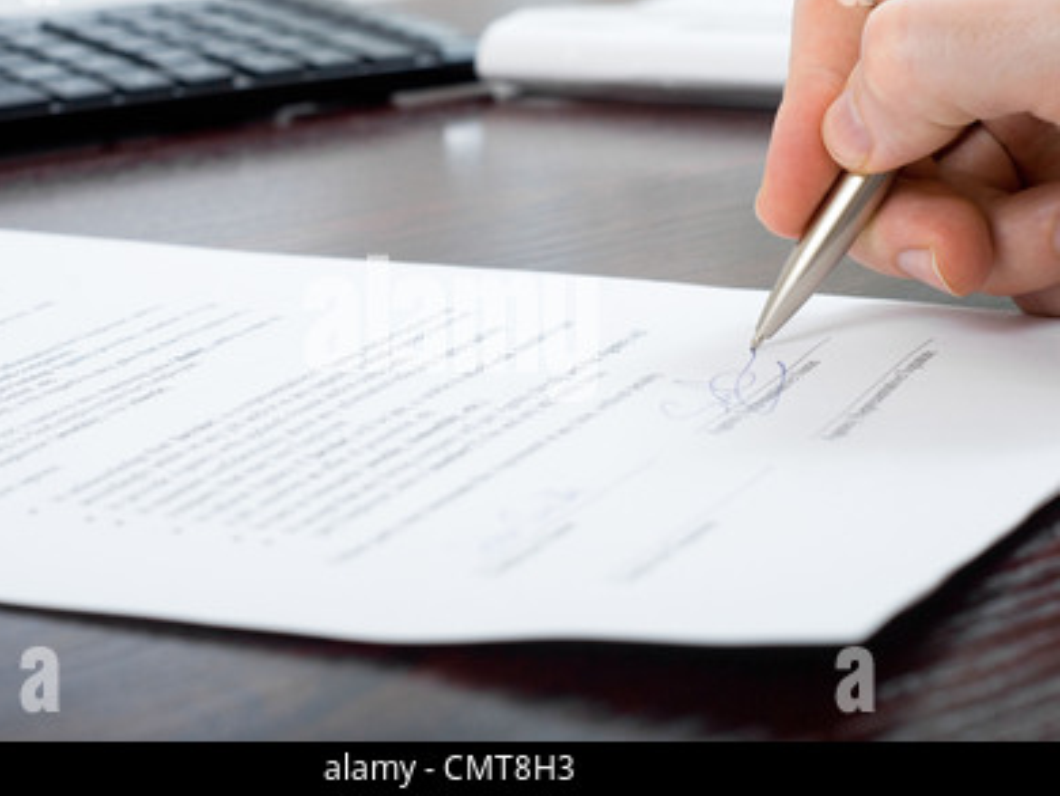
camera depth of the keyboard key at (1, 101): 0.596 metres
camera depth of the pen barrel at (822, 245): 0.436 metres
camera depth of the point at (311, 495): 0.357 metres
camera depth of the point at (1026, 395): 0.385 metres
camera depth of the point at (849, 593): 0.322 metres
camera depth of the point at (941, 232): 0.438 metres
